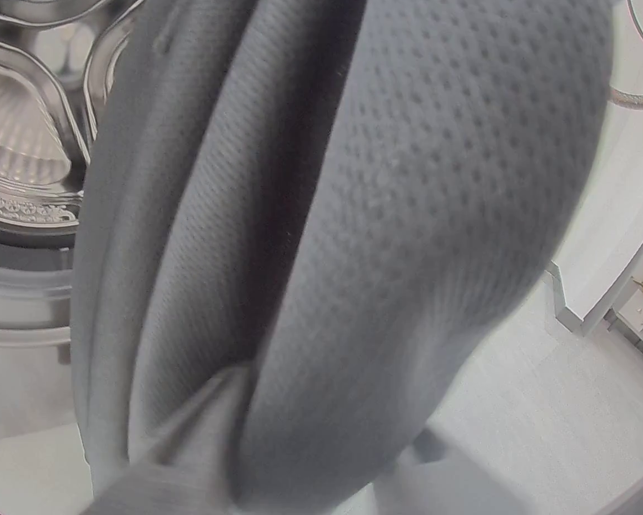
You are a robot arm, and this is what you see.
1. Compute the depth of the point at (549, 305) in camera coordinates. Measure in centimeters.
152.2
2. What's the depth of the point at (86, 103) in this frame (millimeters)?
302
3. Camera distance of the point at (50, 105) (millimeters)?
265
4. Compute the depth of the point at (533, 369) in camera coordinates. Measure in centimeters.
94.7
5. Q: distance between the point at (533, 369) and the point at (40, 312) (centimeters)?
134.5
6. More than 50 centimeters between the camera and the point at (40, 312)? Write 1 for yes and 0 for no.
0
